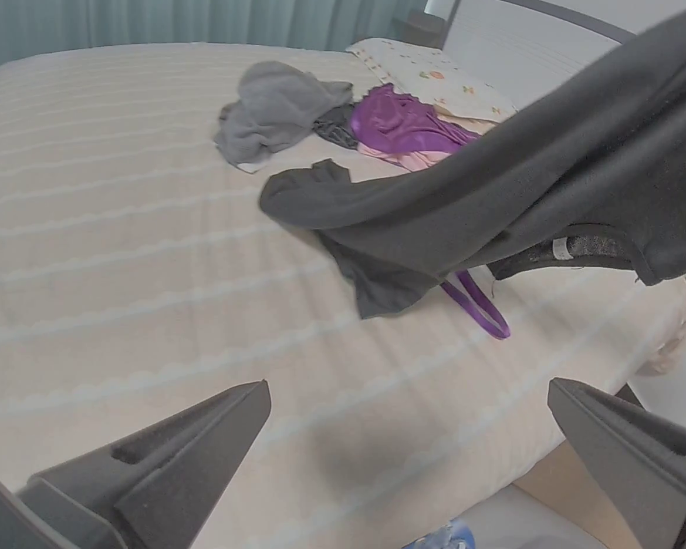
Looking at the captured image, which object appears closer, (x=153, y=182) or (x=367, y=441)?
(x=367, y=441)

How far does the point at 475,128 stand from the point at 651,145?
803mm

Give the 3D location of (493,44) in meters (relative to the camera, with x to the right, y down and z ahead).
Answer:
(0.545, -0.884, 0.869)

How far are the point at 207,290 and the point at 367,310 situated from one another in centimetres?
16.8

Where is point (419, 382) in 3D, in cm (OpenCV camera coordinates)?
(7.0, 10.5, 28.1)

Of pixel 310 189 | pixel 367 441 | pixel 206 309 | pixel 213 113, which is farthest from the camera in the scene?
pixel 213 113

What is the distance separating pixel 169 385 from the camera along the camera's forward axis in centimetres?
25.0

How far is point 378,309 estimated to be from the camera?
321mm

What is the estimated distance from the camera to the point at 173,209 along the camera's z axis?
0.377m

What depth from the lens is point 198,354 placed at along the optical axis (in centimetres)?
27.3

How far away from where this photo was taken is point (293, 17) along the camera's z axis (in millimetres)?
1184

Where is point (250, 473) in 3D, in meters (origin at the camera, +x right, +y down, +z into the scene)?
(-0.077, 0.154, 0.218)

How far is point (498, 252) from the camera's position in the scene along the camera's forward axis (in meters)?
0.201

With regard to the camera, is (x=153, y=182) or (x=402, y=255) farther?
(x=153, y=182)

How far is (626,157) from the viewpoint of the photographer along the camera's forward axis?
108 millimetres

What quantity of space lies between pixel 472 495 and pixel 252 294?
0.285 metres

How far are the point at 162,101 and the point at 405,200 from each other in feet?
2.152

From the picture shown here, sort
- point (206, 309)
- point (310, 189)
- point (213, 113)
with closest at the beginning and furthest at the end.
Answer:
point (206, 309) < point (310, 189) < point (213, 113)

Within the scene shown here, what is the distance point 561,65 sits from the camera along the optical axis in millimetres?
644

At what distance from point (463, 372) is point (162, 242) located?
0.365 meters

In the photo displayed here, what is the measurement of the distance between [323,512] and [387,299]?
20.3 cm

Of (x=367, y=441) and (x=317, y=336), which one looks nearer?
(x=367, y=441)

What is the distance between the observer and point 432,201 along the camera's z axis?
203 millimetres
